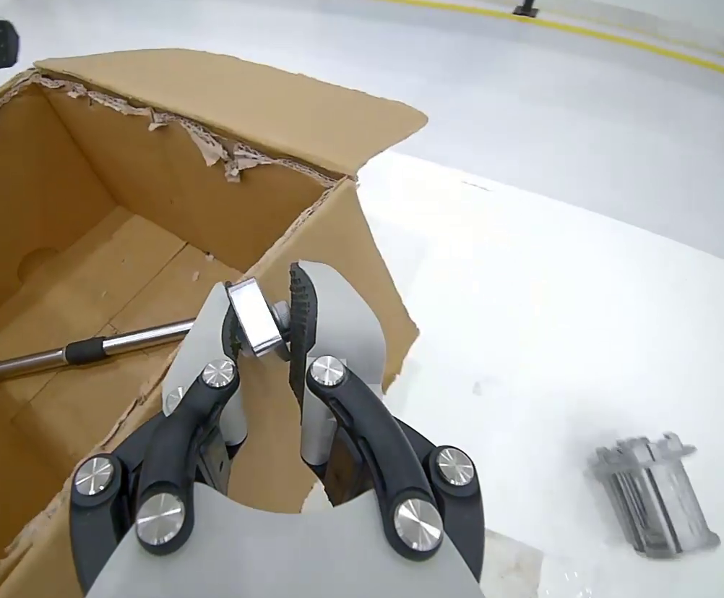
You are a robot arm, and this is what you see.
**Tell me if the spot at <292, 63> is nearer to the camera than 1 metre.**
no

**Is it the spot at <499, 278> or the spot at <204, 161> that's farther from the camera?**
the spot at <499, 278>

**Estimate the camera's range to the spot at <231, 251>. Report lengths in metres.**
0.30 metres

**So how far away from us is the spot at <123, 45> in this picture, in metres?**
1.99 metres

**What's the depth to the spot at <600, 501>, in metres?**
0.25 metres

